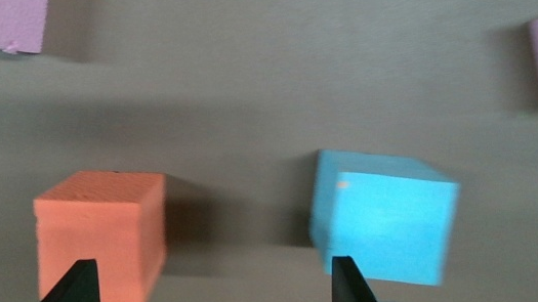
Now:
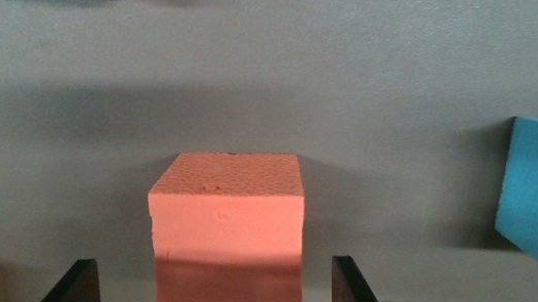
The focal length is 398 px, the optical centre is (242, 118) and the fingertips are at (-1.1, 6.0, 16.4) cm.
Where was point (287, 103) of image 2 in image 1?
[158, 135]
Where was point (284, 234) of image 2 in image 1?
[127, 231]
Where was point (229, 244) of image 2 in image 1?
[90, 237]
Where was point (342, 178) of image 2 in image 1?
[199, 192]
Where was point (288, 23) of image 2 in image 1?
[162, 76]
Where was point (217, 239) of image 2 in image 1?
[82, 233]
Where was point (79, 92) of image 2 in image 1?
[1, 122]
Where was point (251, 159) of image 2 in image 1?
[127, 176]
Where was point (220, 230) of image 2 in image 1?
[84, 227]
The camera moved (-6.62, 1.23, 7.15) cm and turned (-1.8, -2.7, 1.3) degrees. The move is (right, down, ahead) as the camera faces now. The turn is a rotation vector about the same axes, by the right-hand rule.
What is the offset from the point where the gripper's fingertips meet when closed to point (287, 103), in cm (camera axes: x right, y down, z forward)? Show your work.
Match in image 1: (158, 135)
Lens distortion: small
With the camera's turn undone = (158, 135) rotated by (1.8, 2.7, -1.3) degrees = (178, 124)
Shift in x = 178 - 287 = -109 px
Pixels from centre = 178 - 242 = -64 px
Depth = (focal length · move right - pixels from centre · move ahead) / shift = (398 · (-6.62) - (-64) · 7.15) / (-109) = (-2634.76 - (-457.6)) / (-109) = -2177.16 / (-109) = 20.0 cm
Right of the camera = (x - centre x) · depth / focal length = (287 - 242) · 20.0 / 398 = 2.3 cm
Down from the camera = (y - centre y) · depth / focal length = (103 - 118) · 20.0 / 398 = -0.8 cm
From the fingertips = (right, down, depth) - fingertips = (2.3, -0.8, 20.0) - (-1.1, 6.0, 16.4) = (3.4, -6.8, 3.6) cm
Is that point where the fingertips would close? no
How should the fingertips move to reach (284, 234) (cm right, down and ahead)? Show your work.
Match in image 1: (127, 231)
Lens distortion: small
With the camera's turn undone = (127, 231) rotated by (1.8, 2.7, -1.3) degrees = (150, 219)
Shift in x = 150 - 284 = -134 px
Pixels from centre = 150 - 242 = -92 px
Depth = (focal length · move right - pixels from centre · move ahead) / shift = (398 · (-6.62) - (-92) · 7.15) / (-134) = (-2634.76 - (-657.8)) / (-134) = -1976.96 / (-134) = 14.8 cm
Right of the camera = (x - centre x) · depth / focal length = (284 - 242) · 14.8 / 398 = 1.6 cm
Down from the camera = (y - centre y) · depth / focal length = (234 - 118) · 14.8 / 398 = 4.3 cm
From the fingertips = (right, down, depth) - fingertips = (1.6, 4.3, 14.8) - (-1.1, 6.0, 16.4) = (2.7, -1.7, -1.6) cm
Is that point where the fingertips would close? maybe
